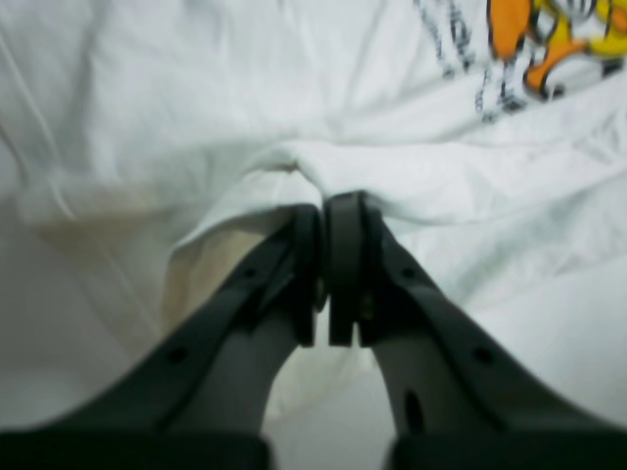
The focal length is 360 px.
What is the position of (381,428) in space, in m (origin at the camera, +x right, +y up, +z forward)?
(0.047, -0.131, 0.236)

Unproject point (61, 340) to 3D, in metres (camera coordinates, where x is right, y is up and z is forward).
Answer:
(-0.149, -0.063, 0.217)

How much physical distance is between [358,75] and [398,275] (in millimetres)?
177

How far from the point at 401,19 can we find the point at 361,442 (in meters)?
0.279

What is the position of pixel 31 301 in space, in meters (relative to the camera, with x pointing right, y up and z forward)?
(-0.165, -0.039, 0.217)

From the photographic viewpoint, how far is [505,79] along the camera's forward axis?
0.738 feet

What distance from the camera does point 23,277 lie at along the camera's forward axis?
216 mm

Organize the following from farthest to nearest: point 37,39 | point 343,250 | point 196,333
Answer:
point 37,39, point 343,250, point 196,333

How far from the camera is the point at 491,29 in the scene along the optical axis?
0.225 m

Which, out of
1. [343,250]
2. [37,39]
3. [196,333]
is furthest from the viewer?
[37,39]

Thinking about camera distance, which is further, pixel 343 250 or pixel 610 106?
pixel 610 106

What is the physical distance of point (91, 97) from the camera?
207 millimetres

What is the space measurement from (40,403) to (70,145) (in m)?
0.153

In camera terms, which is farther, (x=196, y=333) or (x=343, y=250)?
(x=343, y=250)

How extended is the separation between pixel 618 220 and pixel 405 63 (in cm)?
16.5

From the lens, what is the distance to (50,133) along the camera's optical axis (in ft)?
0.692

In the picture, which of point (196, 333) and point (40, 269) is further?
point (40, 269)

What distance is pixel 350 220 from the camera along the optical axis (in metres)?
0.101

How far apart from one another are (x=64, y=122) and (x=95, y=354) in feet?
0.446

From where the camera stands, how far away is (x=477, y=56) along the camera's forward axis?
8.87 inches

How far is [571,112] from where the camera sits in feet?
0.731

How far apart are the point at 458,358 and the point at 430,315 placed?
0.038 feet

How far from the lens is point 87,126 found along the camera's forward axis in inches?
8.19
